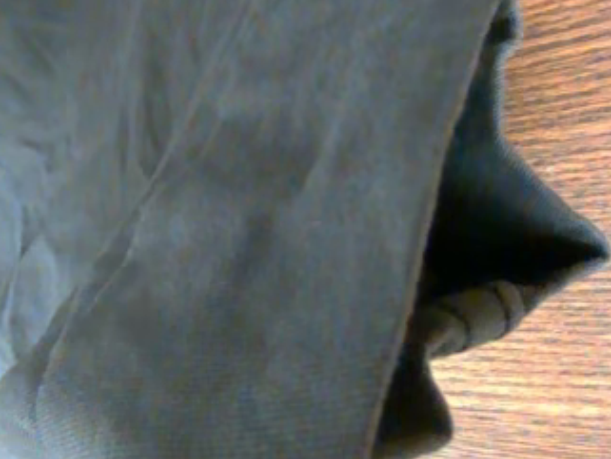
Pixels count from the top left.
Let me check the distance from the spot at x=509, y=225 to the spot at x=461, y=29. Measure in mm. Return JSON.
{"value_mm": 41}
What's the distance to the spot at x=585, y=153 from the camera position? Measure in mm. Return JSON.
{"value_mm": 118}
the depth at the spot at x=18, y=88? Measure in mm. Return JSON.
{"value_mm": 189}
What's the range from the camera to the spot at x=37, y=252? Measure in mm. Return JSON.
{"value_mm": 207}
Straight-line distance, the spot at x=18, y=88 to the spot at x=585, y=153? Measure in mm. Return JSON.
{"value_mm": 163}
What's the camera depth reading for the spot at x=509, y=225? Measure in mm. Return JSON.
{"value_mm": 118}
